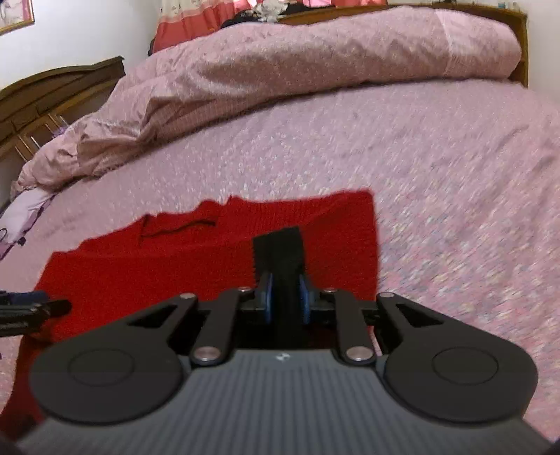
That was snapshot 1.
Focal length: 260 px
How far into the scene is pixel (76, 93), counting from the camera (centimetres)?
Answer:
120.1 centimetres
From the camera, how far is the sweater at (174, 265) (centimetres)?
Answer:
21.3 centimetres
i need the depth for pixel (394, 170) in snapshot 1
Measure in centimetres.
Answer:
26.8 centimetres
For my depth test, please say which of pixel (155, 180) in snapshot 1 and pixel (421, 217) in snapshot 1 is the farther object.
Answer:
Pixel (155, 180) in snapshot 1
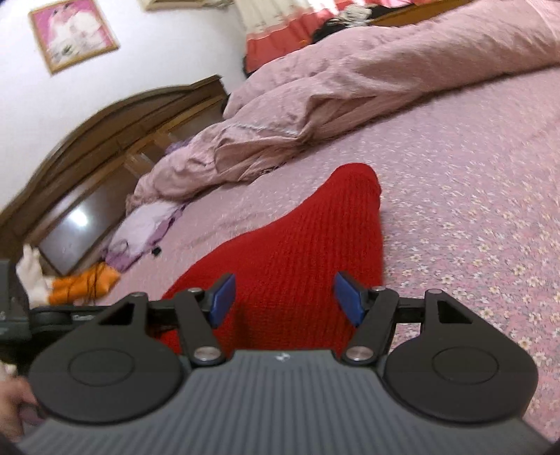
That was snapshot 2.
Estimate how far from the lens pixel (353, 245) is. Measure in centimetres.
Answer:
17.8 centimetres
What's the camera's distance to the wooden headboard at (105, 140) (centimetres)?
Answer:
117.5 centimetres
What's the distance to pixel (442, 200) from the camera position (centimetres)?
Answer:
27.2 centimetres
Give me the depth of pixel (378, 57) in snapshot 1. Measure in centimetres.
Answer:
47.0 centimetres
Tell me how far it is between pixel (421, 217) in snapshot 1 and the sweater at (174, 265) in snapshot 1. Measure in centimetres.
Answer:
22.1 centimetres
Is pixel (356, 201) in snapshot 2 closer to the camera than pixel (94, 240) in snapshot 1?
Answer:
Yes
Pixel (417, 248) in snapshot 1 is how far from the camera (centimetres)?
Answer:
18.5 centimetres
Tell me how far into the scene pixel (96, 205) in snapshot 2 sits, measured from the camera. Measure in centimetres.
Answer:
102.4 centimetres
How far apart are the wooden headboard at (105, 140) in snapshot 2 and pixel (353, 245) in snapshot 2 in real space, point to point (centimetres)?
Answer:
152.0 centimetres
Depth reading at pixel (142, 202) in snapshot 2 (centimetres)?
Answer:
102.3 centimetres
